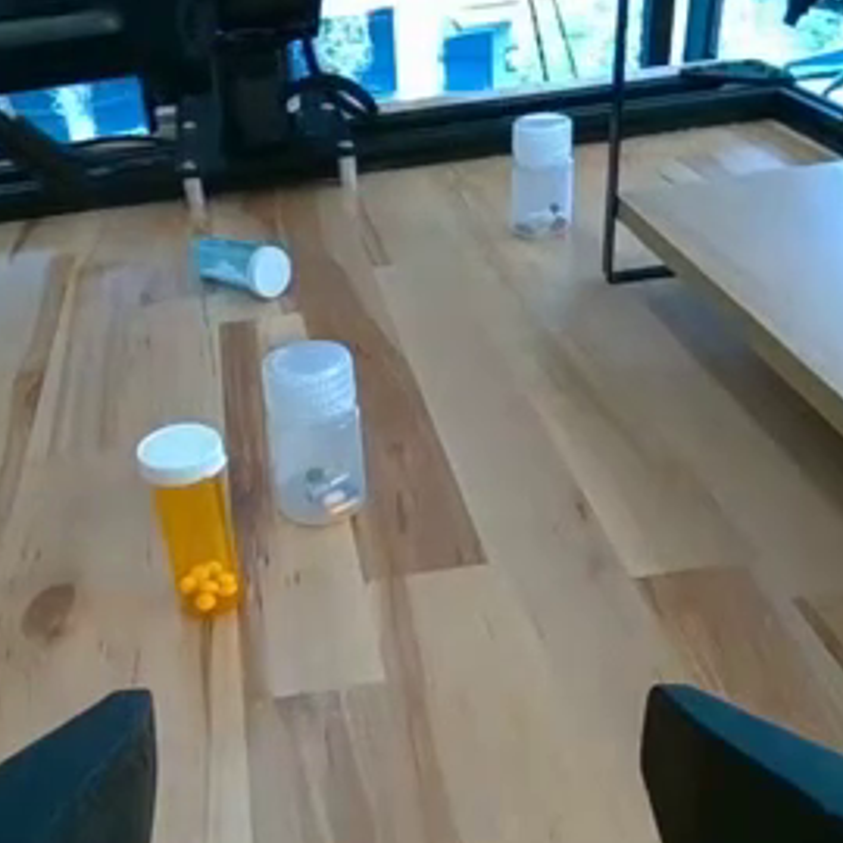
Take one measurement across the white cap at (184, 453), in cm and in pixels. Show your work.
True span ≈ 2.7 cm
Opposite edges: (138, 463), (224, 446)
Span in the image = √((224 − 138)² + (463 − 446)²) = 88 px
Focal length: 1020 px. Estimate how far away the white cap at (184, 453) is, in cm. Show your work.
Depth = focal length × true span ÷ span in the image = 1020 × 2.7 ÷ 88 = 31.3 cm
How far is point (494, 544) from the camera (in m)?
0.36
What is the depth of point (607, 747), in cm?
28.2
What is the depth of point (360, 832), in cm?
26.8
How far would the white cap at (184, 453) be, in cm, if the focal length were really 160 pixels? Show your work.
Depth = focal length × true span ÷ span in the image = 160 × 2.7 ÷ 88 = 4.9 cm
